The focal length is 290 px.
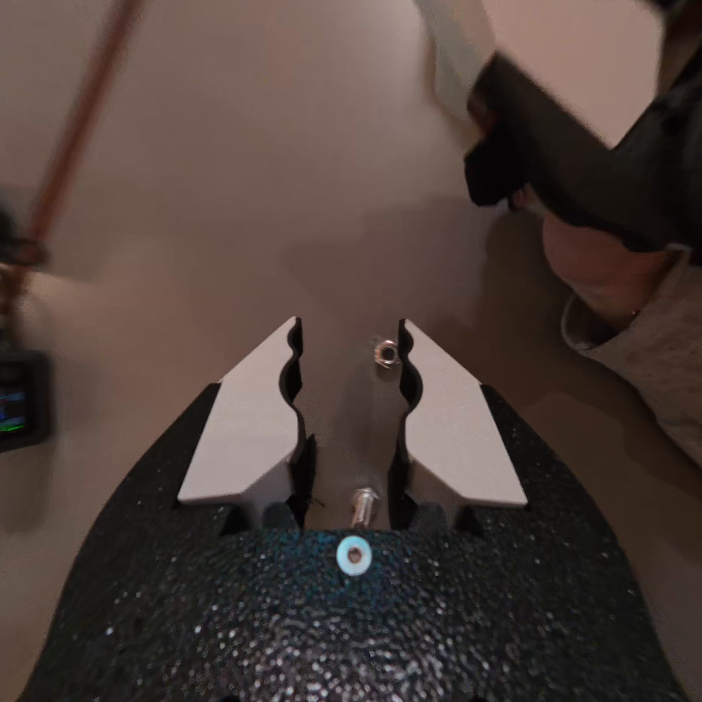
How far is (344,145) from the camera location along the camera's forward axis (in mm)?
207

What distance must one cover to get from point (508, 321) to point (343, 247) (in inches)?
4.74

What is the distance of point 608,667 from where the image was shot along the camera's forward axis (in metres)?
0.039

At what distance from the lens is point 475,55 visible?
7.6 cm

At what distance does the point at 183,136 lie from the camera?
0.226 metres

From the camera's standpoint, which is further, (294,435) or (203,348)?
(203,348)

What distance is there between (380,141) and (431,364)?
0.180 metres

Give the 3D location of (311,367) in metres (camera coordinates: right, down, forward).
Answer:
(-0.028, 0.012, 0.209)

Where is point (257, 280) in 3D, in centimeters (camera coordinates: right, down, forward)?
(-6.9, -5.2, 21.6)

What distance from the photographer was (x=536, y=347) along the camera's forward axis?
18.6 cm

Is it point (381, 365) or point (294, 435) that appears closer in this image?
point (294, 435)

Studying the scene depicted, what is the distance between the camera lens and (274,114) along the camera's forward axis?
215 millimetres

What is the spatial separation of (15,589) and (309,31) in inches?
19.46

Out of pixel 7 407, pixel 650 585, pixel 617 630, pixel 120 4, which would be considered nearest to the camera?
pixel 617 630

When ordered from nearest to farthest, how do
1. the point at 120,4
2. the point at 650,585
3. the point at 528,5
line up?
the point at 528,5
the point at 650,585
the point at 120,4

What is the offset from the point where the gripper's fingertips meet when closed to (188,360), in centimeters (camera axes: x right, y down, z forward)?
(-12.4, 2.2, 7.2)

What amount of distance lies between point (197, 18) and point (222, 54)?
0.037 m

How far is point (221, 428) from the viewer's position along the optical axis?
7.7 cm

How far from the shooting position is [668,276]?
0.121m

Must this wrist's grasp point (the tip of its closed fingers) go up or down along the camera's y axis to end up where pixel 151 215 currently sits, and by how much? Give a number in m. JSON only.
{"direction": "up", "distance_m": 0.091}

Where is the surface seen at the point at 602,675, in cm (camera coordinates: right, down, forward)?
(3.3, 4.2, 3.8)

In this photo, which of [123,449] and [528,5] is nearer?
[528,5]

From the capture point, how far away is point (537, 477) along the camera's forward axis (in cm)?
6.6

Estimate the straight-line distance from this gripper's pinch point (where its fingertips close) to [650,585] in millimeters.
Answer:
233

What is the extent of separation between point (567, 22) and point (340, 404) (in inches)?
7.40

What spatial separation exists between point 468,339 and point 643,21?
142mm

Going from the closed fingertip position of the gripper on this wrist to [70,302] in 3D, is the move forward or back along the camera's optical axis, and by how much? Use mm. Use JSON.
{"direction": "forward", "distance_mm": 89}
